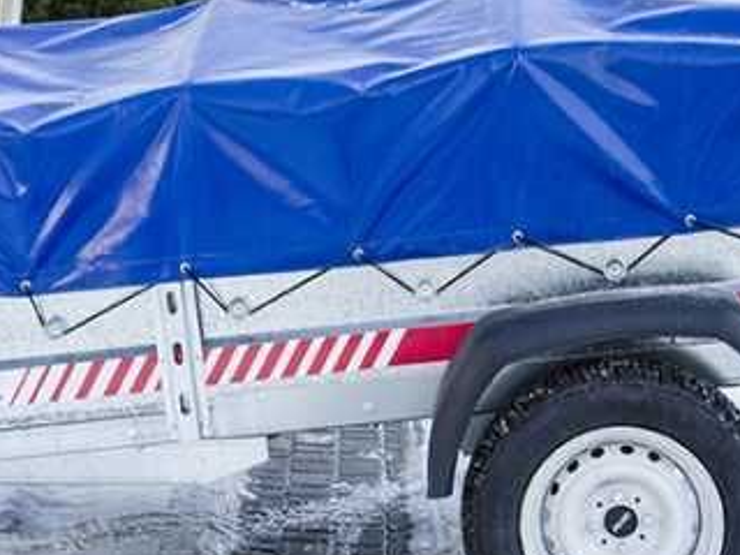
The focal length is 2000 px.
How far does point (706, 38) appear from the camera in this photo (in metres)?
5.95

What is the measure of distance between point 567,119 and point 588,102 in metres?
0.08

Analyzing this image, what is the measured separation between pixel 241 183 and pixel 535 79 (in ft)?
3.02

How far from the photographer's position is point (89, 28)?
748 centimetres

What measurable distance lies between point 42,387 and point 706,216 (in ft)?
6.71

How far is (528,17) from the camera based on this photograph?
6.21m

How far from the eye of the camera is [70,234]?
5.97 m

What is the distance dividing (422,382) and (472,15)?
4.19 ft

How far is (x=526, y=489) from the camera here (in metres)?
5.73

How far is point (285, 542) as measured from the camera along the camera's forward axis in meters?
7.22

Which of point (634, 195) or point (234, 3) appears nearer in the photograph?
point (634, 195)

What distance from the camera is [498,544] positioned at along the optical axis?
573 cm

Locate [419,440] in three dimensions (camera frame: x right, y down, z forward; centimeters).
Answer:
(21, 70, 860)

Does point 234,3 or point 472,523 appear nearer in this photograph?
point 472,523

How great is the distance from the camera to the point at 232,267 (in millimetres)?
5921

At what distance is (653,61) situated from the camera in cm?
591

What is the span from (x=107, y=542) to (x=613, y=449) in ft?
6.82

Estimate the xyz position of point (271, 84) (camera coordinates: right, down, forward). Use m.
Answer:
(-0.29, -0.58, 6.00)

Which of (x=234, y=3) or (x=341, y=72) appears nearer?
(x=341, y=72)

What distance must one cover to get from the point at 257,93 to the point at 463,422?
3.83 ft

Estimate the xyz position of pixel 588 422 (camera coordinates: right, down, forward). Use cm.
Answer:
(62, 41, 570)
